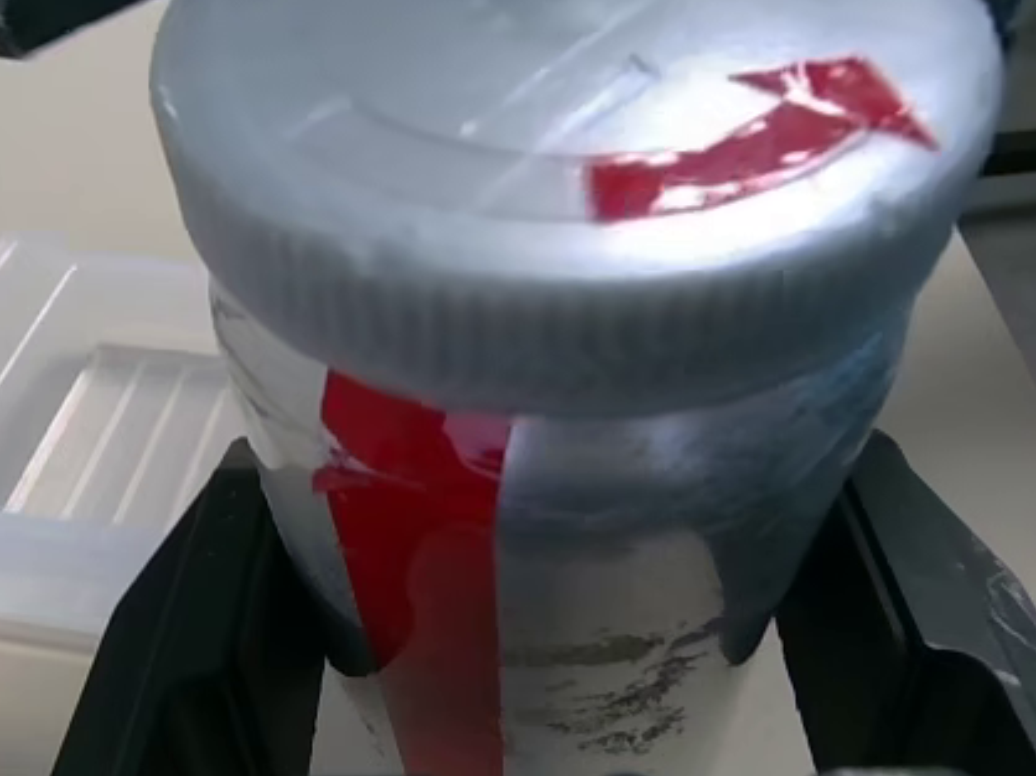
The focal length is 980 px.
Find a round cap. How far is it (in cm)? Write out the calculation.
Location: (546, 127)
Endpoints: (159, 126), (992, 126)
Size in pixels = 992 - 159 = 833 px
Physical size ≈ 5.1 cm
Depth = focal length · physical size / size in pixels = 980 · 5.1 / 833 = 6.0 cm
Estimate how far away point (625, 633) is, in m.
0.08
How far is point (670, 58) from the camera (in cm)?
6.1
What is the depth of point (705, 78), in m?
0.06
